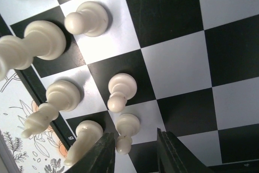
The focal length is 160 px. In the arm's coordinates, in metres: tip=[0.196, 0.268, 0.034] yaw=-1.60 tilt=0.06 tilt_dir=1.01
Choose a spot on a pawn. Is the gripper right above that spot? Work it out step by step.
Pawn: pixel (126, 132)
Going straight down, the gripper lands at: (139, 132)
Offset right in the image ≈ -0.008 m
Offset up in the image ≈ 0.003 m
Image right, in the arm's axes = (cos(yaw), sin(yaw)) = (cos(-1.60), sin(-1.60)) = (-0.029, -1.000)
Image up, in the arm's axes = (-sin(yaw), cos(yaw)) = (1.000, -0.029)
Move = offset right · image right + offset up · image up = -0.008 · (-0.029, -1.000) + 0.003 · (1.000, -0.029) = (0.003, 0.008) m
New position = tip + move = (0.196, 0.268) + (0.003, 0.008) = (0.199, 0.276) m
Distance to move = √(0.003² + 0.008²) = 0.009 m
Lined up (within 0.02 m)? 0.009 < 0.02, so yes
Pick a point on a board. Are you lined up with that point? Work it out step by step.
Board: pixel (239, 49)
Going straight down, the gripper lands at: (139, 132)
Offset right in the image ≈ 0.049 m
Offset up in the image ≈ 0.052 m
Image right, in the arm's axes = (cos(yaw), sin(yaw)) = (cos(-1.60), sin(-1.60)) = (-0.029, -1.000)
Image up, in the arm's axes = (-sin(yaw), cos(yaw)) = (1.000, -0.029)
Move = offset right · image right + offset up · image up = 0.049 · (-0.029, -1.000) + 0.052 · (1.000, -0.029) = (0.051, -0.051) m
New position = tip + move = (0.196, 0.268) + (0.051, -0.051) = (0.247, 0.217) m
Distance to move = √(0.051² + (-0.051)²) = 0.072 m
Lined up (within 0.02 m)? 0.072 ≥ 0.02, so no
